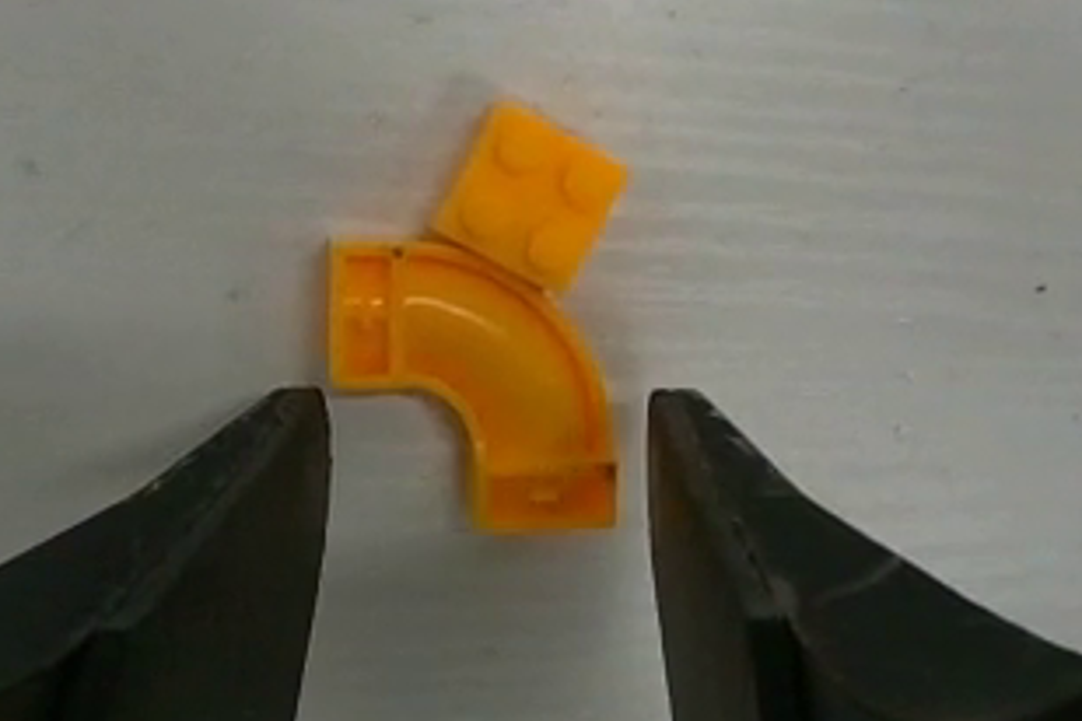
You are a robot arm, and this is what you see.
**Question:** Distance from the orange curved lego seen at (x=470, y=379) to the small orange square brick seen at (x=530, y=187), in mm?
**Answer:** 22 mm

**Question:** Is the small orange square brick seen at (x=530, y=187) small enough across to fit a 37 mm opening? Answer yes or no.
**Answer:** Yes

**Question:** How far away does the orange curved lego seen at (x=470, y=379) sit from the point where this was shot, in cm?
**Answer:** 15.2 cm

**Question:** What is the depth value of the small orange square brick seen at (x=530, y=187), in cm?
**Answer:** 15.1 cm

